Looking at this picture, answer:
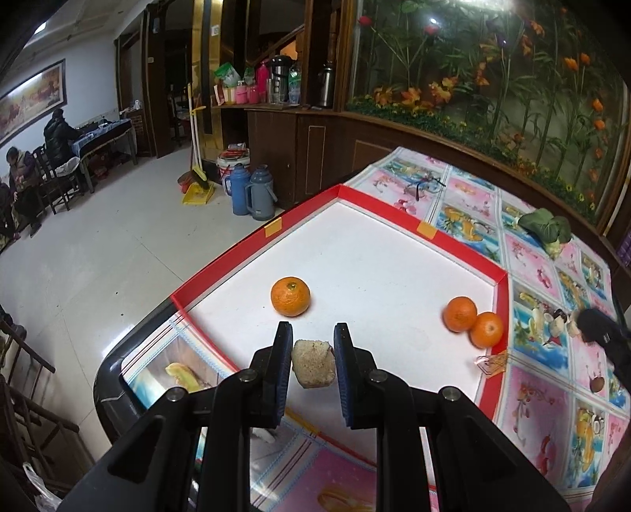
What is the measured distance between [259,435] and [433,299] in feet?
0.664

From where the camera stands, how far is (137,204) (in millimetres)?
1802

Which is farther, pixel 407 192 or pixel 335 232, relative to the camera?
pixel 407 192

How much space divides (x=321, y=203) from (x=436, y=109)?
1203 mm

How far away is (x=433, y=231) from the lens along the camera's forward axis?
0.911 feet

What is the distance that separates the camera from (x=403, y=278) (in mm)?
245

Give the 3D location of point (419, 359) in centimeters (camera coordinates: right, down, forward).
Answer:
(8.9, 7.8, 17.8)

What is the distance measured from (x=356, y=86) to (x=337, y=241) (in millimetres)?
1374

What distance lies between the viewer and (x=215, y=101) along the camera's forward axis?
146.5 centimetres

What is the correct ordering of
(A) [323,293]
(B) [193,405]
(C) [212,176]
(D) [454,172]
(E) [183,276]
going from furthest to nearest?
(C) [212,176] → (E) [183,276] → (D) [454,172] → (A) [323,293] → (B) [193,405]

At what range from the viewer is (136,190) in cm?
200.5

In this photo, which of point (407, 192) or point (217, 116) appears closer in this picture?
point (407, 192)

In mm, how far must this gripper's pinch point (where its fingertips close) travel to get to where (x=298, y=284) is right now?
64

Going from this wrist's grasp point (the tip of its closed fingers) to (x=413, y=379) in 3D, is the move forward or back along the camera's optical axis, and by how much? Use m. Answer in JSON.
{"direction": "forward", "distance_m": 0.035}

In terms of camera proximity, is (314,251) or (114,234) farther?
(114,234)

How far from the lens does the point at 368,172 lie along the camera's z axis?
17.09 inches

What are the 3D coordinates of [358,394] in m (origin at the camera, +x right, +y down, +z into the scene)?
(0.015, 0.043, 0.072)

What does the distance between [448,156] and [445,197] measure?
2.825 ft

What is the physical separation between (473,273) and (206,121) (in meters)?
2.213

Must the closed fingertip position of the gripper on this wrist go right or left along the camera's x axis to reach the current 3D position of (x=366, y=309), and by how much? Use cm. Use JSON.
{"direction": "right", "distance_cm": 4.8}

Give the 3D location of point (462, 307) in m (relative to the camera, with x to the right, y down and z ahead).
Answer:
(0.133, 0.037, 0.185)

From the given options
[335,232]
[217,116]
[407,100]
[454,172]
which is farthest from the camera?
[217,116]

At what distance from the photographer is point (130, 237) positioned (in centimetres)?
146.7

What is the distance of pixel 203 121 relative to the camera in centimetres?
169.3

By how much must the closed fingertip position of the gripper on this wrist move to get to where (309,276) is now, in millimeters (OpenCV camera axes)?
(-3, -25, 103)

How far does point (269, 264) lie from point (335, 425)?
160mm

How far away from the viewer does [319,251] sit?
260mm
